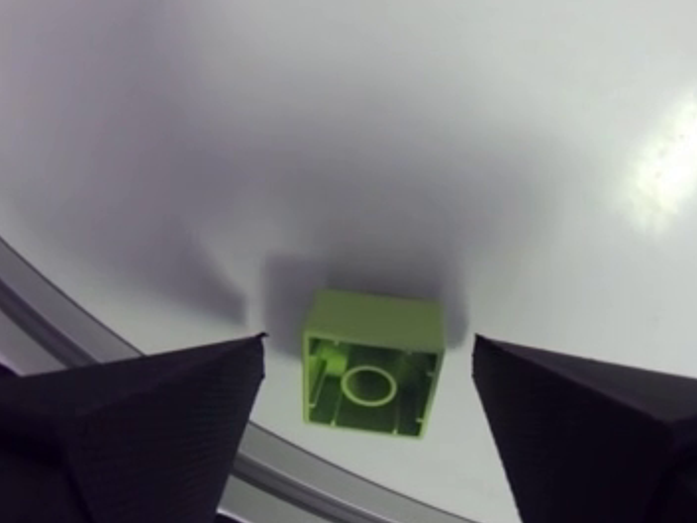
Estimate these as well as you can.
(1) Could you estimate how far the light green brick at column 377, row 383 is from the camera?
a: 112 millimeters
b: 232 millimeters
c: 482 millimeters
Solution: a
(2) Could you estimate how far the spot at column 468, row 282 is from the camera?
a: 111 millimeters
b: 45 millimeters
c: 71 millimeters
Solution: a
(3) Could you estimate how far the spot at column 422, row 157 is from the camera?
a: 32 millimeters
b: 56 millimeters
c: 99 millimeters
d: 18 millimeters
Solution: c
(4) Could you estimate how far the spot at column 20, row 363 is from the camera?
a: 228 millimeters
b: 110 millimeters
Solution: b
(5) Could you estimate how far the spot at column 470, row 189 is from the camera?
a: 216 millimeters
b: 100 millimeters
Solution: b
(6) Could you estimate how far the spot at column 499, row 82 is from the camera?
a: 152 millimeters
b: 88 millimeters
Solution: b
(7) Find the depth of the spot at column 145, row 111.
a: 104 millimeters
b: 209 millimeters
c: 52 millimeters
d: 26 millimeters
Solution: a
